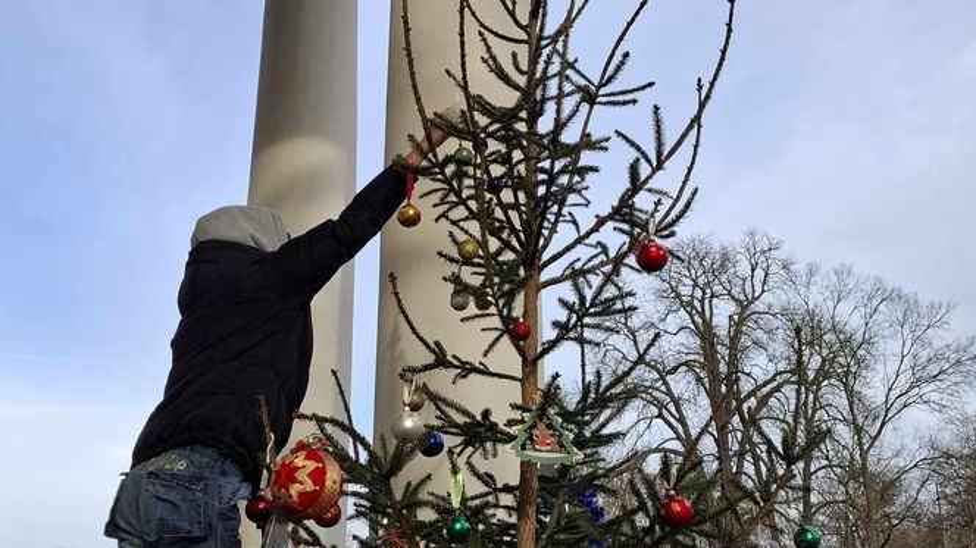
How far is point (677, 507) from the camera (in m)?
2.52
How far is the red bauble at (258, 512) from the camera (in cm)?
265.6
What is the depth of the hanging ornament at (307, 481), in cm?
253.3
